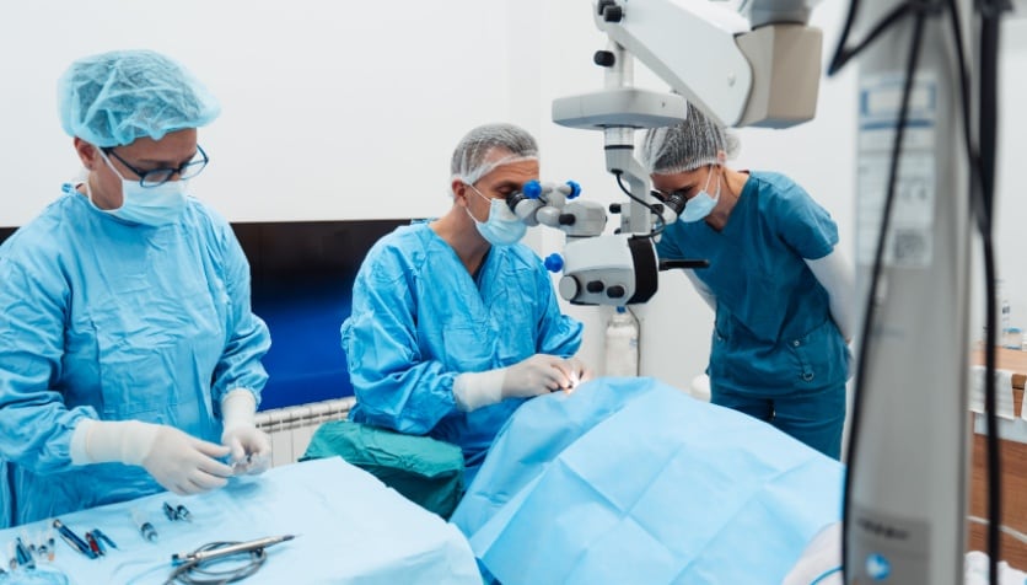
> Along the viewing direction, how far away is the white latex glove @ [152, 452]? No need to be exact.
1.7 metres
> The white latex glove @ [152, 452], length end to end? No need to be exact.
0.3 metres
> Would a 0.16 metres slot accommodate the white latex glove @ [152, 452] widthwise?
yes
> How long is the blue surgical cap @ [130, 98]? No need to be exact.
0.3 metres
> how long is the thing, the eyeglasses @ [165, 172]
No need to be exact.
0.2 metres
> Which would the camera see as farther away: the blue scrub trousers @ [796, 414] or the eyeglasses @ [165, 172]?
the blue scrub trousers
